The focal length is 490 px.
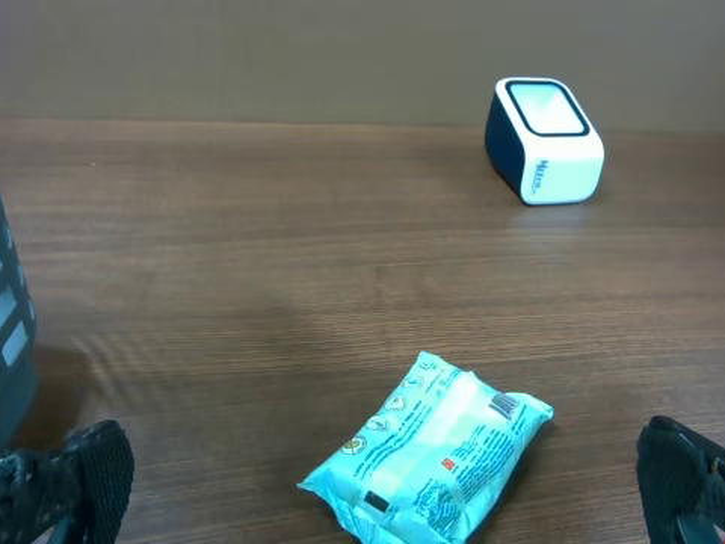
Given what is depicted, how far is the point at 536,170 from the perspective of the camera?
1.494 ft

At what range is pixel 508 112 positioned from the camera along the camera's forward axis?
0.475m

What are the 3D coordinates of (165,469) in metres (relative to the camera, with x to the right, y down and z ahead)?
(-0.098, 0.099, 0.249)

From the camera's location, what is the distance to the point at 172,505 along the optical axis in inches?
9.25

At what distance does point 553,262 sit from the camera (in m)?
0.408

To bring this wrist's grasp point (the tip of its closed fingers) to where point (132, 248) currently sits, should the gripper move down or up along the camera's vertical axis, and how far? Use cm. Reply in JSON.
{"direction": "up", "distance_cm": 5.2}

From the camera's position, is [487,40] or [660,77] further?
[660,77]

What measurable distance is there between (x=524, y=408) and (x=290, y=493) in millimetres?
129

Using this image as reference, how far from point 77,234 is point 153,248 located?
64mm

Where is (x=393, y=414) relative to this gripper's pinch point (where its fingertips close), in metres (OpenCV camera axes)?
(0.012, 0.039, 0.154)

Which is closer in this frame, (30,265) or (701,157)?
(30,265)

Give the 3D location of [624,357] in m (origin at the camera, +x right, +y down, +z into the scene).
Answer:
(0.180, 0.059, 0.327)

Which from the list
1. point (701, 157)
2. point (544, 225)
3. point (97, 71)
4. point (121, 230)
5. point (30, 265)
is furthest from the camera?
point (701, 157)

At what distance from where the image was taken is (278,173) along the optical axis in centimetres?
49.7

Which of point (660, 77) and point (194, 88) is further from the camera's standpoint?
point (660, 77)

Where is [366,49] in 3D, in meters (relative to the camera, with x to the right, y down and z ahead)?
(0.005, -0.252, 0.555)

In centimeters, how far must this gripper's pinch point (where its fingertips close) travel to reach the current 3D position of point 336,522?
16.2

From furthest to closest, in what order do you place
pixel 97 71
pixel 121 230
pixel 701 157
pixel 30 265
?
pixel 701 157
pixel 97 71
pixel 121 230
pixel 30 265

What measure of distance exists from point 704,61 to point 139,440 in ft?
2.465

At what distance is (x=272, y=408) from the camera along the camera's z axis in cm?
28.0

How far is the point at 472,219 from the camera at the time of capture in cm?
45.2

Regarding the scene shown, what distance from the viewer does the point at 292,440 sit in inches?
10.44

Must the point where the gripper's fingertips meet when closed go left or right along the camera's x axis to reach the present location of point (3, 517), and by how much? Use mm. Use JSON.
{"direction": "left", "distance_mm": 51}

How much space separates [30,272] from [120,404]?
14.9 centimetres

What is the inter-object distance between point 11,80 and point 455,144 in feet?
1.595

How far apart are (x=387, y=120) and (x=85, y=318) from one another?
1.364ft

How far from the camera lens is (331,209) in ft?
1.478
